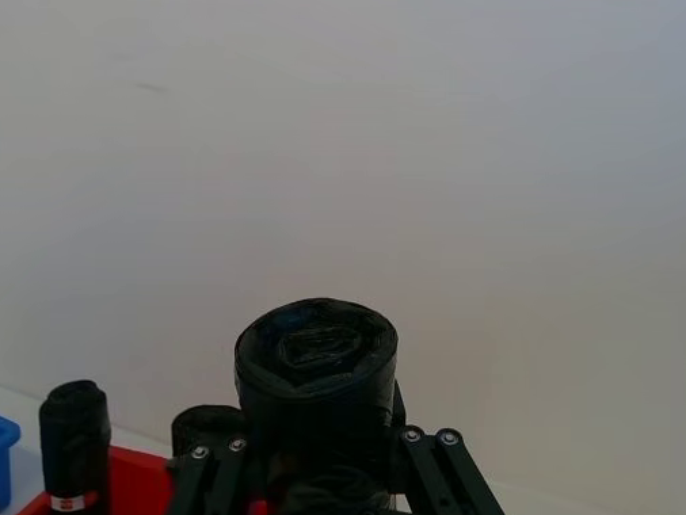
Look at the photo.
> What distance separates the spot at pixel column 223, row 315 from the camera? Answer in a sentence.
The image puts the spot at pixel column 223, row 315 at a depth of 0.477 m.
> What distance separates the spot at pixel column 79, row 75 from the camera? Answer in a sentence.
The image puts the spot at pixel column 79, row 75 at a depth of 0.443 m.
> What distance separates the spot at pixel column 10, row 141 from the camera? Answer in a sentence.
The image puts the spot at pixel column 10, row 141 at a depth of 0.487 m.
